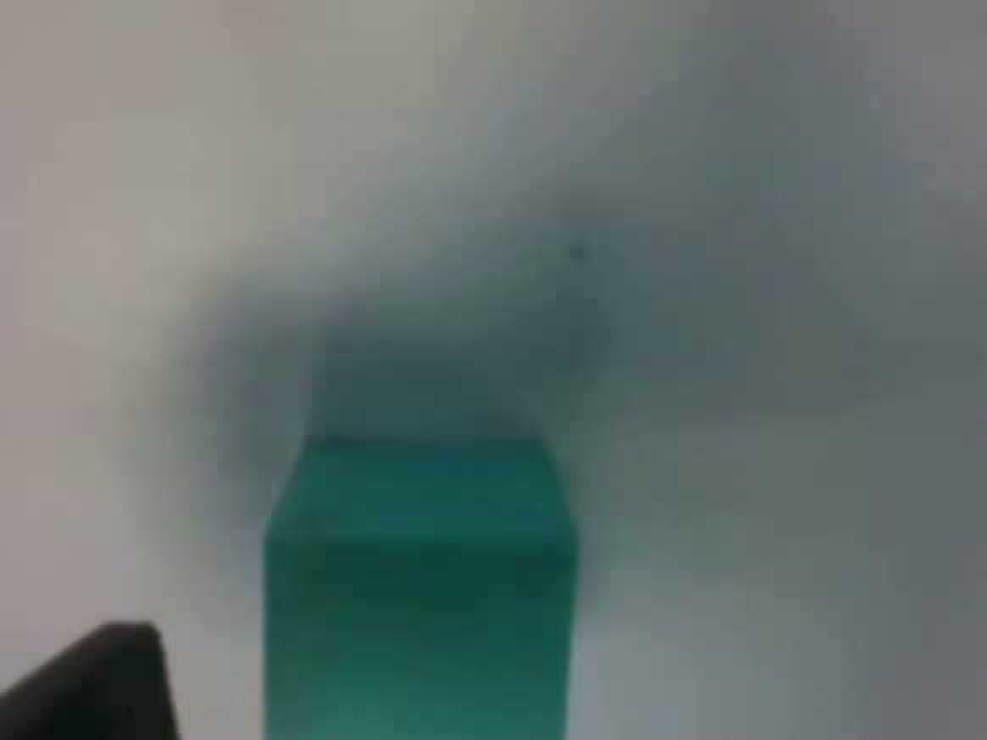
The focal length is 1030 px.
Q1. Must the end effector translate rightward to align with the teal-green cube? Return JSON.
A1. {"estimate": false}

Q2. What's the along-axis gap between the gripper tips and the teal-green cube, in millimeters? Return JSON.
A2. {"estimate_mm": 18}

